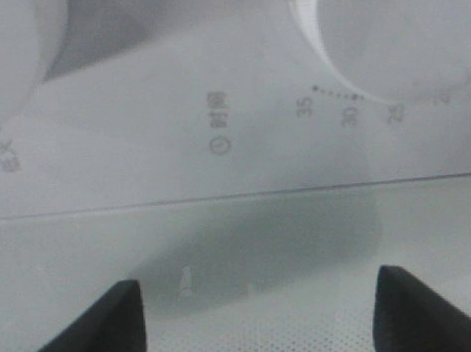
[request] sideways offset the round white plastic timer knob located at (406, 29) vs gripper
(Unit: inches)
[reply] right 0.9
[request] Which vertical adjustment, up or down in the camera picture, aims the jaws straight at the round white plastic timer knob located at (406, 29)?
[reply] up
